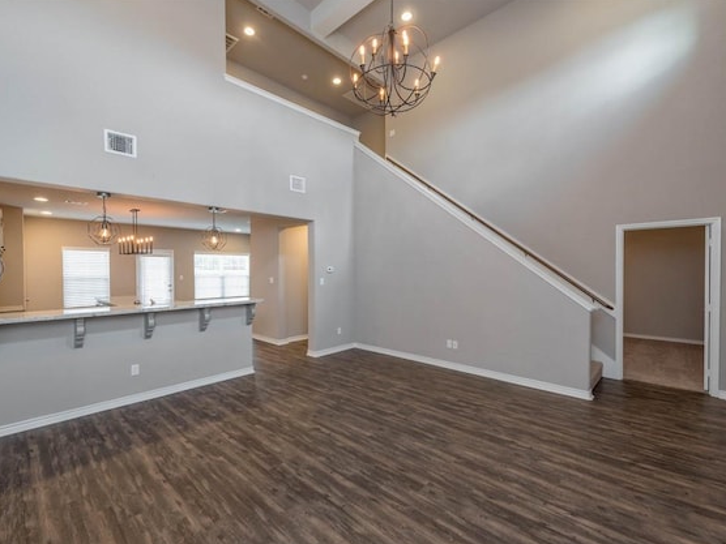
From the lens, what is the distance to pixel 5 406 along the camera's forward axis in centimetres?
299

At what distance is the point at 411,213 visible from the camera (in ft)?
18.8

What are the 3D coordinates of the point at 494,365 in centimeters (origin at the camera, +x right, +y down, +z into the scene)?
(190, 137, 486)

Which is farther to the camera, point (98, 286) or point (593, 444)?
point (98, 286)

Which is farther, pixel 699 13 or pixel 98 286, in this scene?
pixel 98 286

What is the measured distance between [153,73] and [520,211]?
231 inches

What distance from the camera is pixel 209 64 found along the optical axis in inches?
172

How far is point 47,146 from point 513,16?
7.43 meters

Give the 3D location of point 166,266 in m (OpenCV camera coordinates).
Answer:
(-5.62, -0.14, 9.13)

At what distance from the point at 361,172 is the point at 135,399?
16.9ft

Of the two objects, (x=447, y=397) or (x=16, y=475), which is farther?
(x=447, y=397)

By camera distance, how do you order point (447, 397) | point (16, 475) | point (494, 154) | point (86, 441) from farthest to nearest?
point (494, 154), point (447, 397), point (86, 441), point (16, 475)

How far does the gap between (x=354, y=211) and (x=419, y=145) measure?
246 centimetres

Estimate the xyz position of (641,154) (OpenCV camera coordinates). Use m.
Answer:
(3.94, -1.67, 4.81)

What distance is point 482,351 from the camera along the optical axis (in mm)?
4958

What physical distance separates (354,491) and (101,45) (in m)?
5.02

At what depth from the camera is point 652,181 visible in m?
4.73

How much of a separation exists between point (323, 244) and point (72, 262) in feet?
20.8

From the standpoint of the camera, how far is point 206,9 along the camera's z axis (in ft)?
14.3

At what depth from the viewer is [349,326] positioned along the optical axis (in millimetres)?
6493

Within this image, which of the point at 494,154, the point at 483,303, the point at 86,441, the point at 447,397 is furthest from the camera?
the point at 494,154

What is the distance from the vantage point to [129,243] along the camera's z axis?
7947 millimetres

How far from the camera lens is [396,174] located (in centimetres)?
598
